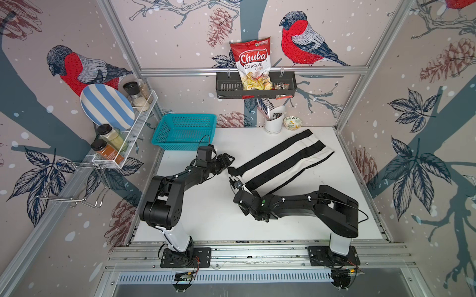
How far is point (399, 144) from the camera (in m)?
0.792
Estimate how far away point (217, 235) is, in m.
0.816
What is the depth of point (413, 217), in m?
0.736
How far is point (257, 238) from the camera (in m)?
0.795
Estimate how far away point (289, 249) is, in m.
0.781
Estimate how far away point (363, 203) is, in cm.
91.4
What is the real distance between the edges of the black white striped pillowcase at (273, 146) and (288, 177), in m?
0.212
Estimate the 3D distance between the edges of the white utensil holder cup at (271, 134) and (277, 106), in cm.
18.3
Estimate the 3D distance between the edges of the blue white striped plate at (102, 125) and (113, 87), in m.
0.183
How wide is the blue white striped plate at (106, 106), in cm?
19.5
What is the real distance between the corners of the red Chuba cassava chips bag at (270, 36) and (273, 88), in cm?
22.7
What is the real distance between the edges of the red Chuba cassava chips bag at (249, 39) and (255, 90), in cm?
21.9
